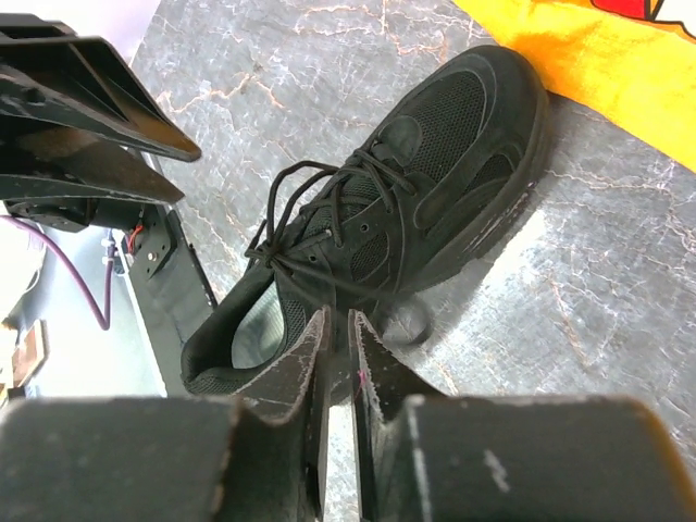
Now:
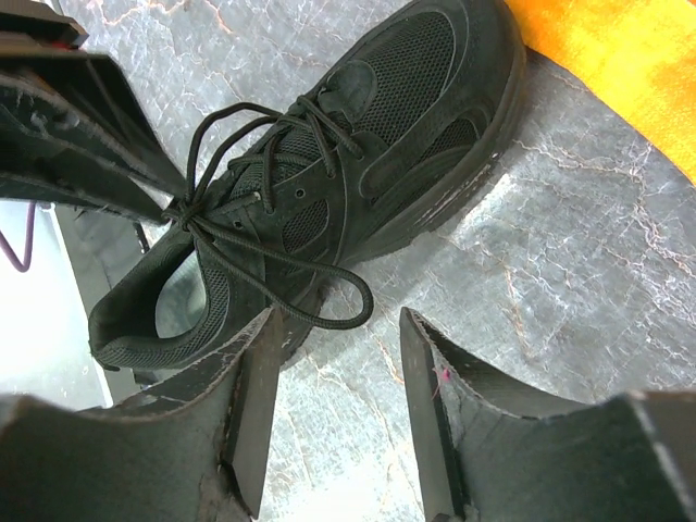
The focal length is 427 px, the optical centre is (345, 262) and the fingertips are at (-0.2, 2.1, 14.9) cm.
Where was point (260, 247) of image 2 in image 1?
[331, 277]
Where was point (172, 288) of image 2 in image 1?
[245, 329]
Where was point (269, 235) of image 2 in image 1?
[339, 266]
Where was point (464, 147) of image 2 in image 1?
[502, 179]
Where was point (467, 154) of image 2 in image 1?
[505, 185]
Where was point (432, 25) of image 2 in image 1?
[464, 82]
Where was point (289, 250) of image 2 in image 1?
[356, 279]
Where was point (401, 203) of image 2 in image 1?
[451, 232]
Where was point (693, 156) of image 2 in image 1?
out of view
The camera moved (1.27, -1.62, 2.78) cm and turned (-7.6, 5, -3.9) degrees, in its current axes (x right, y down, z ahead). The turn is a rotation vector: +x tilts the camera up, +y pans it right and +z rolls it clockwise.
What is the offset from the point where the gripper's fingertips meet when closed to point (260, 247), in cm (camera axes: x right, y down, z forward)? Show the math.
Same point in image 1: (331, 277)
Lens distortion: small
Without the rotation = (331, 277) rotated by (7.6, -5, 3.9) degrees = (294, 218)
Parallax in x = 294 − 260 = 34 px
Pixels from centre = 294 − 345 = -51 px
Depth = (focal length × move right − pixels from centre × move ahead) ÷ parallax = (427 × 1.27 − (-51) × 2.78) ÷ 34 = (542.29 − (-141.78)) ÷ 34 = 684.07 ÷ 34 = 20.1 cm
Right of the camera = (x − centre x) × depth ÷ focal length = (260 − 345) × 20.1 ÷ 427 = -4.0 cm
Down from the camera = (y − centre y) × depth ÷ focal length = (247 − 262) × 20.1 ÷ 427 = -0.7 cm
Offset = (right, down, depth) − fingertips = (-4.0, -0.7, 20.1) − (-0.2, 2.1, 14.9) = (-3.8, -2.8, 5.2) cm
Between the fingers? no
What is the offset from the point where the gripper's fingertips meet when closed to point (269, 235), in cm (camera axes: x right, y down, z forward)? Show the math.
Same point in image 1: (339, 266)
Lens distortion: small
Without the rotation = (339, 266) rotated by (7.6, -5, 3.9) degrees = (303, 207)
Parallax in x = 303 − 269 = 34 px
Pixels from centre = 303 − 345 = -42 px
Depth = (focal length × move right − pixels from centre × move ahead) ÷ parallax = (427 × 1.27 − (-42) × 2.78) ÷ 34 = (542.29 − (-116.76)) ÷ 34 = 659.05 ÷ 34 = 19.4 cm
Right of the camera = (x − centre x) × depth ÷ focal length = (269 − 345) × 19.4 ÷ 427 = -3.5 cm
Down from the camera = (y − centre y) × depth ÷ focal length = (235 − 262) × 19.4 ÷ 427 = -1.2 cm
Offset = (right, down, depth) − fingertips = (-3.5, -1.2, 19.4) − (-0.2, 2.1, 14.9) = (-3.3, -3.3, 4.5) cm
Between the fingers? no
